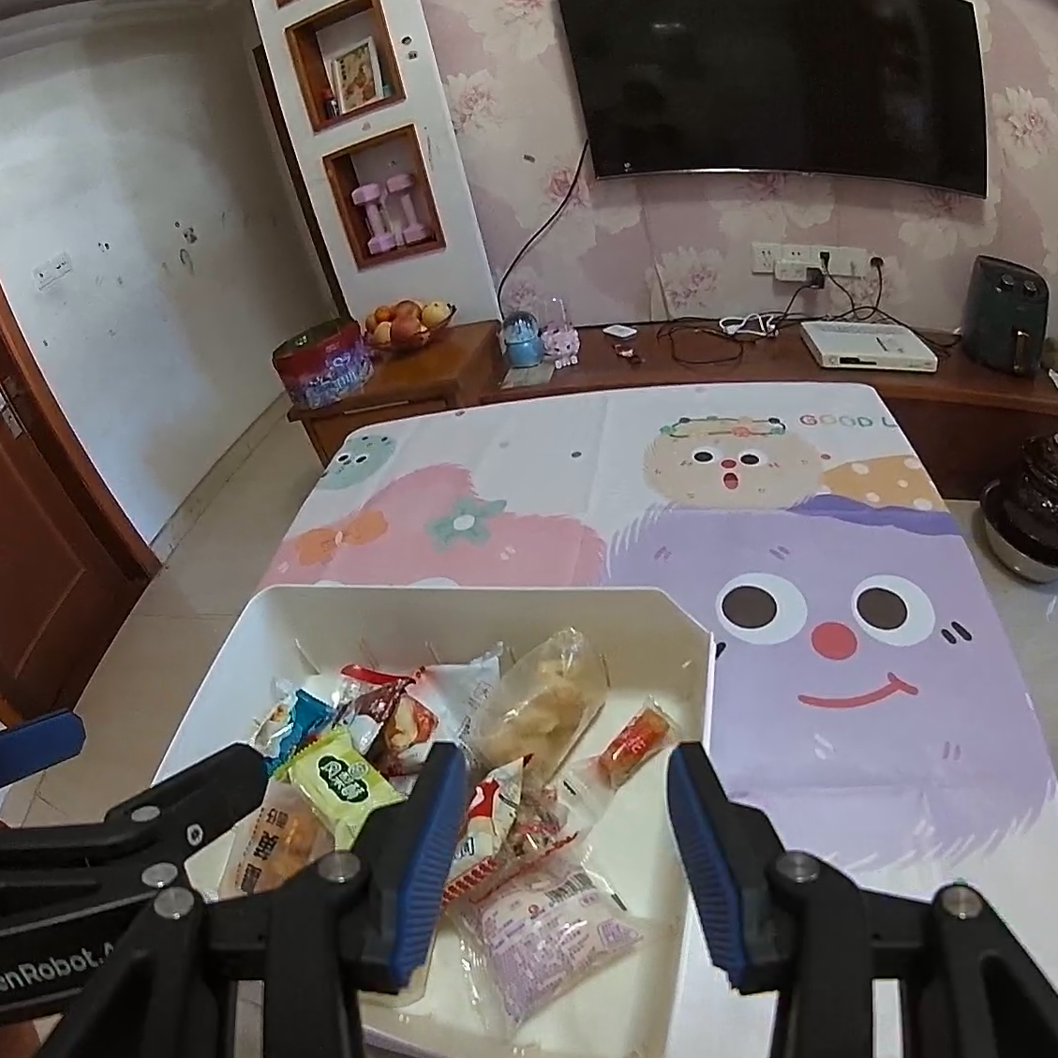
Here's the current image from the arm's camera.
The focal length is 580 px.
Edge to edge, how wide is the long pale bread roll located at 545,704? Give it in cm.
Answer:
Close to 5.6 cm.
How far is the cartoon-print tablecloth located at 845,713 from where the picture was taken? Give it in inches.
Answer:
The camera is 12.8 in from the cartoon-print tablecloth located at 845,713.
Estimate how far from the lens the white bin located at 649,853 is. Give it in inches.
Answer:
The depth is 11.5 in.
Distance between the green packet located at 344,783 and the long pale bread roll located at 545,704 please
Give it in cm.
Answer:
Roughly 11.7 cm in a straight line.
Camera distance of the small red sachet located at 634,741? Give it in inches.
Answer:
Maybe 12.7 in.
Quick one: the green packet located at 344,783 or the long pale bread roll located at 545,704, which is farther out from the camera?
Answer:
I'd go with the long pale bread roll.
